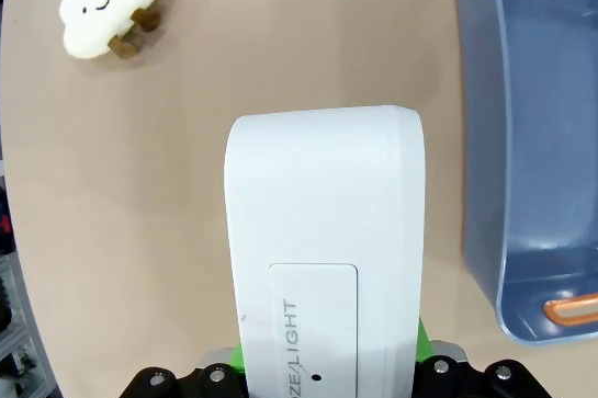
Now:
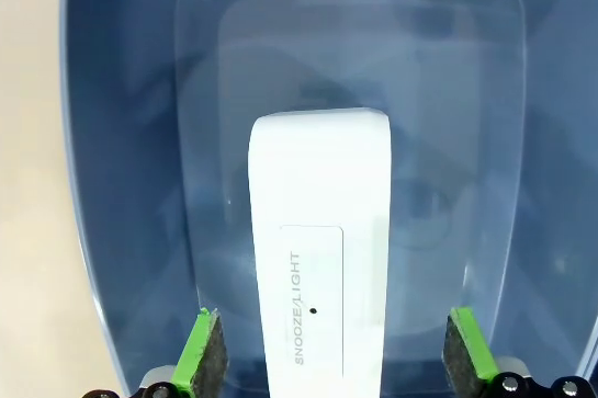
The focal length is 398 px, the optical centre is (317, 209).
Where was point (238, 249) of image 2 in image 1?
hidden
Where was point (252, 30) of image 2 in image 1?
[509, 15]
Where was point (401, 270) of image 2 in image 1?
[589, 174]
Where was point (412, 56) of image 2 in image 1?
[587, 42]
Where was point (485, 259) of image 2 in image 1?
out of view
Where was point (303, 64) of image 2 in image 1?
[537, 40]
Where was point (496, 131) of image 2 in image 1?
out of view
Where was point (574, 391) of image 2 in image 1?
on the gripper
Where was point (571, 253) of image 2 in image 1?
out of view
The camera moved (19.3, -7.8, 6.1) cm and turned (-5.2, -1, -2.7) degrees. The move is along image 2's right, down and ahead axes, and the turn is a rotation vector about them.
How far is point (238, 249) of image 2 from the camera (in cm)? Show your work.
Match in image 1: hidden, so can't triangulate
Depth by eye ≈ 21.8 cm
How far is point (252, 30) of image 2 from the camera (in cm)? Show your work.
Match in image 1: (509, 15)
Lens distortion: too large to triangulate
Depth by eye ≈ 18.2 cm
